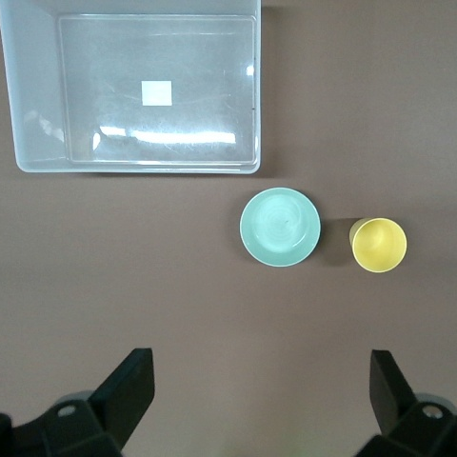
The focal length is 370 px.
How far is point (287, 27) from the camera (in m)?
0.54
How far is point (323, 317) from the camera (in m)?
0.62
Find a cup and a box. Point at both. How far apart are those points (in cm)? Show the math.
Cup: pixel (379, 244), depth ≈ 58.1 cm
Box: pixel (33, 144), depth ≈ 50.2 cm
Gap in the image plane ≈ 51.3 cm
Depth gap = 58.1 - 50.2 = 7.9 cm
Distance = √(gap in the image plane² + depth gap²) = √(51.3² + 7.9²) = 51.9 cm
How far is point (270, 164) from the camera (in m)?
0.58
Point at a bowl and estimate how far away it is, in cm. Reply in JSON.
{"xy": [281, 226], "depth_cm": 59.4}
